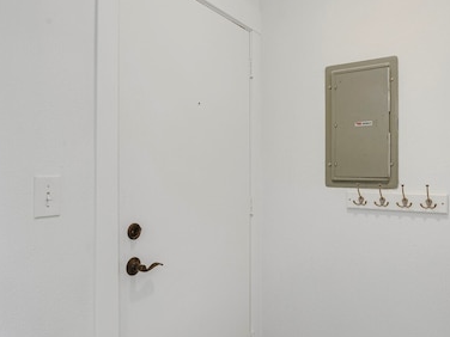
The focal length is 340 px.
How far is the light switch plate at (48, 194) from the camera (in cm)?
106.8
